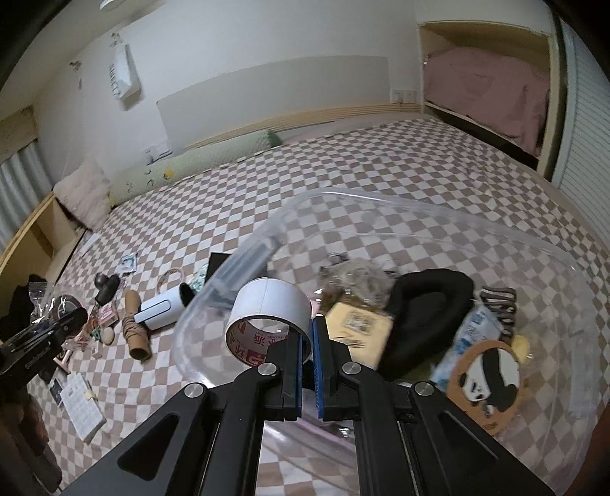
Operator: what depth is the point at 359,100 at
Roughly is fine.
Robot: 99 cm
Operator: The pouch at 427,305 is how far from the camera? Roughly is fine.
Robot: 22 cm
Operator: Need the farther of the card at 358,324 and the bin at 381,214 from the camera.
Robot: The bin
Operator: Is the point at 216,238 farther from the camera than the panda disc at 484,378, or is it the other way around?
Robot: The point at 216,238
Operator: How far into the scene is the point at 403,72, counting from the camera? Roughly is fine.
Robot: 87 cm
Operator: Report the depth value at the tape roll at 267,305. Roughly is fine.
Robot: 11 cm
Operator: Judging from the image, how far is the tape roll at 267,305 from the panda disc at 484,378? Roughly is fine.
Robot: 20 cm
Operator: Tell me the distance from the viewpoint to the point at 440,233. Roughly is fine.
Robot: 46 cm
